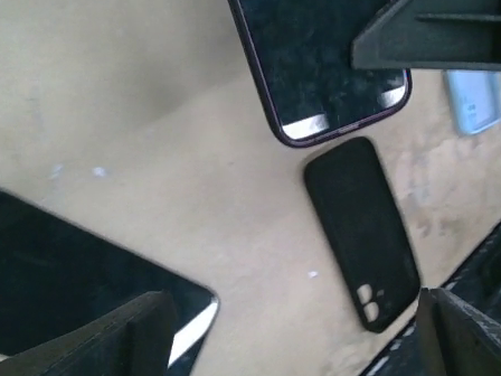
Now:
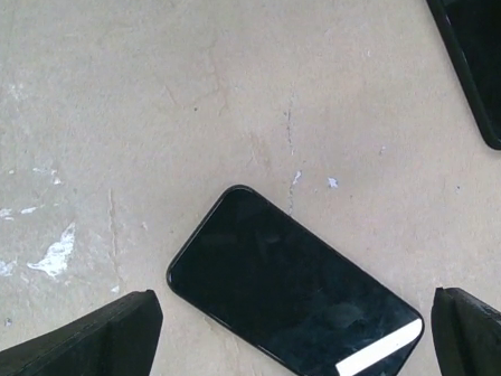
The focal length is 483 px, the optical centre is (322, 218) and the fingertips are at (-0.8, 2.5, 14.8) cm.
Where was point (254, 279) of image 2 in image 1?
[20, 290]
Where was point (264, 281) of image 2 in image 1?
[34, 290]
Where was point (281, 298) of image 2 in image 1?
[58, 305]
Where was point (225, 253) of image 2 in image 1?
out of view
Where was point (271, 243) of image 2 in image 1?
[34, 247]
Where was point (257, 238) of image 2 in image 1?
[15, 245]
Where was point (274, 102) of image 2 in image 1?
[13, 87]
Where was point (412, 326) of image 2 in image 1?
[206, 304]
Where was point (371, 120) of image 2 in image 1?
[133, 103]
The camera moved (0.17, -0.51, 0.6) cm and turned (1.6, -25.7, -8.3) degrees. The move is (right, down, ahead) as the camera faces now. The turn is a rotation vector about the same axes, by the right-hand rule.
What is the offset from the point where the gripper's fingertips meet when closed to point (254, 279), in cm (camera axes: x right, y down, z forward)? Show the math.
Match in image 1: (20, 290)
Lens distortion: small
Corrected for the turn = (20, 290) rotated by (-1.6, 25.7, 8.3) degrees = (261, 269)
Disparity in y = 269 - 279 = -10 px
Pixels from centre = 269 - 218 = 51 px
Depth = (focal length × move down - pixels from centre × move ahead) / disparity = (483 × (-0.51) - 51 × 0.6) / (-10) = (-246.33 - 30.6) / (-10) = -276.93 / (-10) = 27.7 cm
Right of the camera = (x - centre x) × depth / focal length = (254 - 322) × 27.7 / 483 = -3.9 cm
Down from the camera = (y - centre y) × depth / focal length = (279 - 218) × 27.7 / 483 = 3.5 cm
From the fingertips = (right, down, depth) - fingertips = (-3.9, 3.5, 27.7) - (-0.8, 2.5, 14.8) = (-3.1, 1.0, 12.9) cm
If I closed now, would that point be between the fingertips? no
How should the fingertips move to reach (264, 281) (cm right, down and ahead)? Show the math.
Match in image 1: (34, 290)
Lens distortion: small
Corrected for the turn = (34, 290) rotated by (-1.6, 25.7, 8.3) degrees = (271, 271)
Disparity in y = 271 - 281 = -10 px
Pixels from centre = 271 - 218 = 53 px
Depth = (focal length × move down - pixels from centre × move ahead) / disparity = (483 × (-0.51) - 53 × 0.6) / (-10) = (-246.33 - 31.8) / (-10) = -278.13 / (-10) = 27.8 cm
Right of the camera = (x - centre x) × depth / focal length = (264 - 322) × 27.8 / 483 = -3.3 cm
Down from the camera = (y - centre y) × depth / focal length = (281 - 218) × 27.8 / 483 = 3.6 cm
From the fingertips = (right, down, depth) - fingertips = (-3.3, 3.6, 27.8) - (-0.8, 2.5, 14.8) = (-2.5, 1.1, 13.0) cm
If I closed now, would that point be between the fingertips? no
